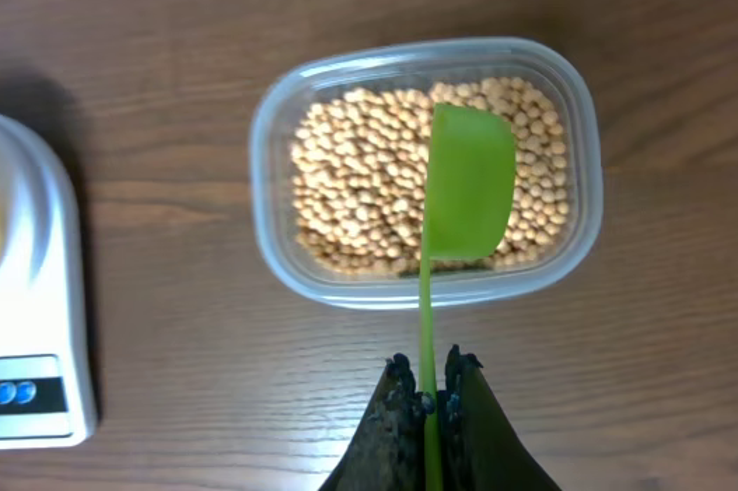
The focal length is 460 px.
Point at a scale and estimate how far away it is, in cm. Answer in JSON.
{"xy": [34, 399], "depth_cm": 28.5}
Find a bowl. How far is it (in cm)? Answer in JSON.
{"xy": [467, 59], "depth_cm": 20.8}
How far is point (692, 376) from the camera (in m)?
0.262
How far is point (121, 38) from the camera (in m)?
0.302
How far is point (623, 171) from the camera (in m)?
0.267
